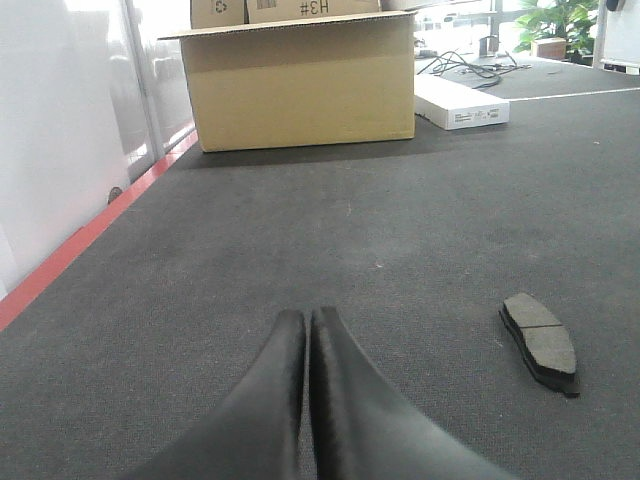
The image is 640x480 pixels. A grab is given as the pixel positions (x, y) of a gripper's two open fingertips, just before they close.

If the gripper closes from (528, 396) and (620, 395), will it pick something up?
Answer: No

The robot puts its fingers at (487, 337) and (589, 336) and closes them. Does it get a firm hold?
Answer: Yes

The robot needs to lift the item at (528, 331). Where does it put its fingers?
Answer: [[500, 340], [578, 338]]

